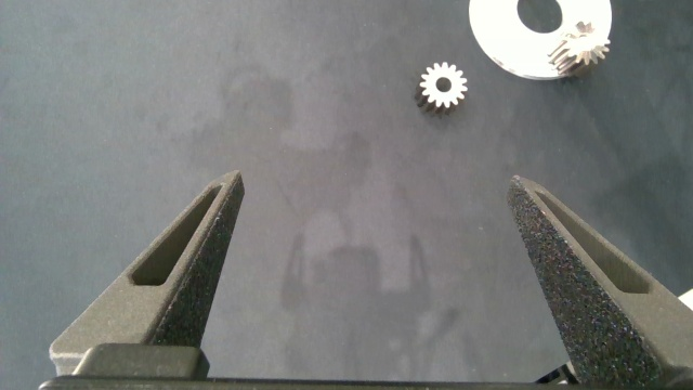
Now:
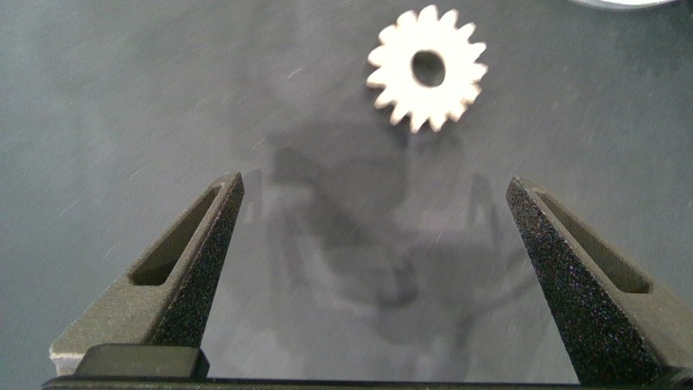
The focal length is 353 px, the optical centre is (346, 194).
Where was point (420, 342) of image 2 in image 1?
[428, 225]
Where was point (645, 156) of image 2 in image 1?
[547, 147]
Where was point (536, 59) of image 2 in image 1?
[493, 95]
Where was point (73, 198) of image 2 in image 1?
[275, 121]
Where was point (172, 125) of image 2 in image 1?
[327, 97]
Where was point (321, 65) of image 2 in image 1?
[397, 83]
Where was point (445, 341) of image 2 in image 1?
[442, 227]
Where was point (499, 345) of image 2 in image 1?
[471, 235]
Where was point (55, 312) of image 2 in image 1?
[249, 174]
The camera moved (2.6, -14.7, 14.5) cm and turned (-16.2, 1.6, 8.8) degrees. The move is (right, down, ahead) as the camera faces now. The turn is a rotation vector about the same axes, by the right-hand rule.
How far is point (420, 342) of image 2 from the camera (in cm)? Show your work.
Same point in image 1: (428, 225)
Lens distortion: small
Without the rotation = (428, 225) rotated by (16.2, -1.6, -8.8) degrees = (415, 112)
Shift in y = 112 - 342 = -230 px
Pixels from centre = 112 - 194 = -82 px
Depth = (focal length * move down - pixels from centre * move ahead) / shift = (353 * (-14.7) - (-82) * 14.5) / (-230) = (-5189.1 - (-1189)) / (-230) = -4000.1 / (-230) = 17.4 cm
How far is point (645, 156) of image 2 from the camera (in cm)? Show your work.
Same point in image 1: (547, 147)
Lens distortion: small
Without the rotation = (547, 147) rotated by (16.2, -1.6, -8.8) degrees = (534, 7)
Shift in y = 7 - 156 = -149 px
Pixels from centre = 7 - 194 = -187 px
Depth = (focal length * move down - pixels from centre * move ahead) / shift = (353 * (-14.7) - (-187) * 14.5) / (-149) = (-5189.1 - (-2711.5)) / (-149) = -2477.6 / (-149) = 16.6 cm
